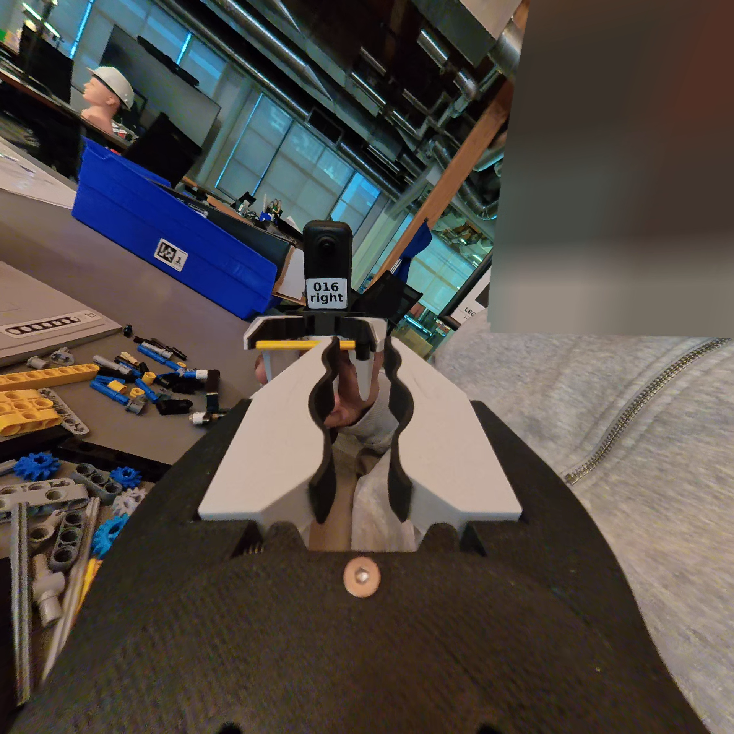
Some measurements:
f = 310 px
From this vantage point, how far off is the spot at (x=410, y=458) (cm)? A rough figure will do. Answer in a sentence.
Along the camera's viewing axis, the spot at (x=410, y=458) is 8 cm out.
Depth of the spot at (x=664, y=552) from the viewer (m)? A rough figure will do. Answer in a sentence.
Seen from the camera, the spot at (x=664, y=552) lies at a depth of 0.13 m.
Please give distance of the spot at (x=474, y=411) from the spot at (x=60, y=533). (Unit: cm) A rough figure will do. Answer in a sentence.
A straight line from the spot at (x=474, y=411) to the spot at (x=60, y=533) would be 16 cm long.
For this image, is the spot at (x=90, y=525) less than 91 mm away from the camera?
No
